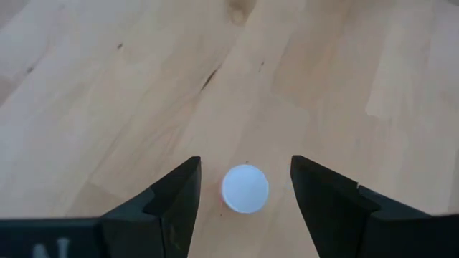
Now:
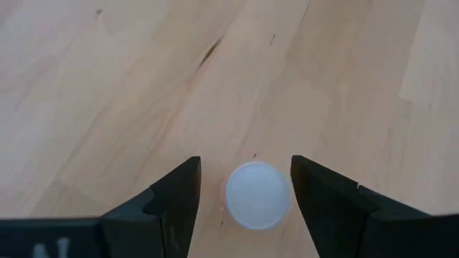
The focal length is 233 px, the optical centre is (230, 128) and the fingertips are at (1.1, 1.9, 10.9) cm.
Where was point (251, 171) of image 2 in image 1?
[240, 171]
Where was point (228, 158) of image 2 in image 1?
[225, 162]
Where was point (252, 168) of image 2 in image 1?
[241, 169]
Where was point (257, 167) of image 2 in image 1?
[246, 168]
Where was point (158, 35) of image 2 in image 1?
[167, 64]
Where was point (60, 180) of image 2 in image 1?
[92, 182]
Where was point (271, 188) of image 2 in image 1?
[257, 185]
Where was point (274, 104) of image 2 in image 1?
[261, 119]
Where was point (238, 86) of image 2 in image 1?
[233, 105]
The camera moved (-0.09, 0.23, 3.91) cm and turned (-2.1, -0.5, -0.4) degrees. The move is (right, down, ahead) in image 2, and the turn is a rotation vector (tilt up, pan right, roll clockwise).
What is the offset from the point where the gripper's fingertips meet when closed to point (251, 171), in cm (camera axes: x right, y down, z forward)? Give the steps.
Match in image 1: (240, 171)
Lens distortion: small
Without the rotation = (240, 171) rotated by (2.1, 0.5, 0.4) degrees = (242, 162)
Parallax in x = 242 - 251 = -9 px, too small to triangulate
Depth by eye ≈ 9.3 cm
Right of the camera = (x - centre x) × depth / focal length = (251 - 230) × 9.3 / 233 = 0.8 cm
Down from the camera = (y - centre y) × depth / focal length = (171 - 128) × 9.3 / 233 = 1.7 cm
Offset = (right, down, depth) - fingertips = (0.8, 1.7, 9.3) - (1.1, 1.9, 10.9) = (-0.3, -0.2, -1.6) cm
Between the fingers? yes
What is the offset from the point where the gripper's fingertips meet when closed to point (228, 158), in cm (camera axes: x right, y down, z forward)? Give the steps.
Match in image 1: (225, 162)
Lens distortion: small
Without the rotation = (225, 162) rotated by (2.1, 0.5, 0.4) degrees = (227, 153)
Parallax in y = 153 - 158 = -5 px, too small to triangulate
Depth by eye ≈ 15.5 cm
Right of the camera = (x - centre x) × depth / focal length = (228 - 230) × 15.5 / 233 = -0.1 cm
Down from the camera = (y - centre y) × depth / focal length = (158 - 128) × 15.5 / 233 = 2.0 cm
Offset = (right, down, depth) - fingertips = (-0.1, 2.0, 15.5) - (1.1, 1.9, 10.9) = (-1.2, 0.1, 4.6) cm
Between the fingers? no
